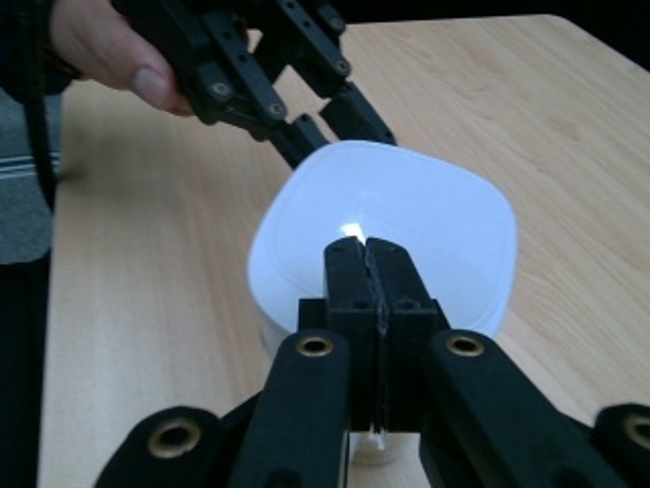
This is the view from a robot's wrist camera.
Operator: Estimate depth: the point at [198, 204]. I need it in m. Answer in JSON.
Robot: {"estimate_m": 0.298}
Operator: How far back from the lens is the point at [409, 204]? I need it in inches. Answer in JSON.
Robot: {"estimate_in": 5.5}
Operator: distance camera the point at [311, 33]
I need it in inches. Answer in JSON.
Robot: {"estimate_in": 7.9}
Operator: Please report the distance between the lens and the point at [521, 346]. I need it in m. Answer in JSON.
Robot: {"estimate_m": 0.248}
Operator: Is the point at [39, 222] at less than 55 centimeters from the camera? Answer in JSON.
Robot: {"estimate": false}
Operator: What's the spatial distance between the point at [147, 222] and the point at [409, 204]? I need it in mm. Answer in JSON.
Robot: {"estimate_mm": 201}
